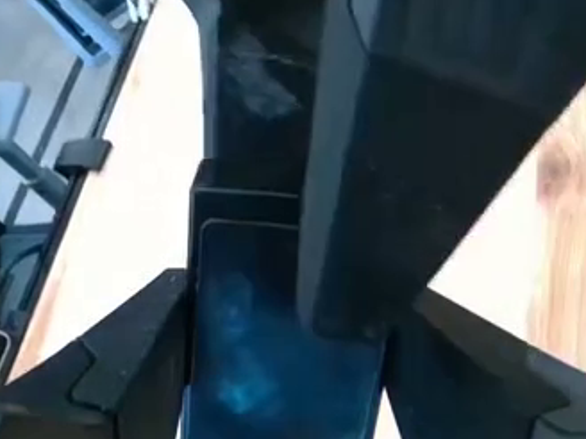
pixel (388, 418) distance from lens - 260 millimetres
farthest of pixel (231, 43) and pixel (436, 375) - pixel (231, 43)
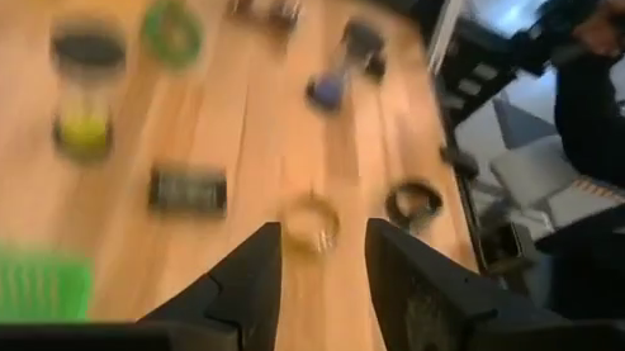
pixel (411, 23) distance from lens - 690 millimetres
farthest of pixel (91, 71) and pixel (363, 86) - pixel (363, 86)
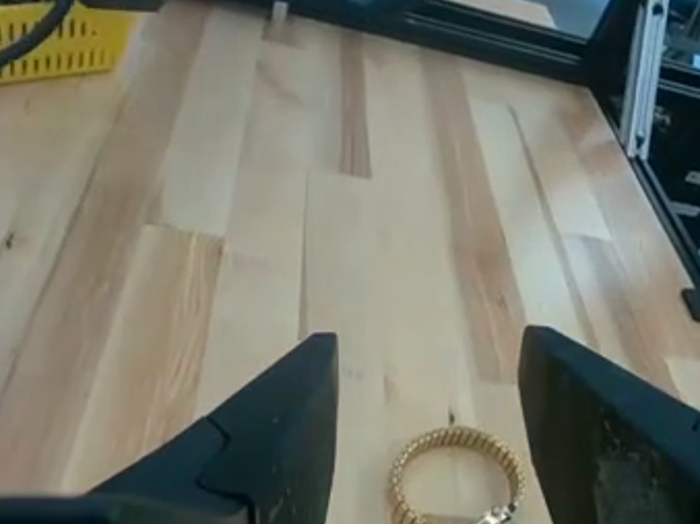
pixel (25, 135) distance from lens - 389 millimetres
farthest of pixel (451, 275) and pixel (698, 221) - pixel (698, 221)
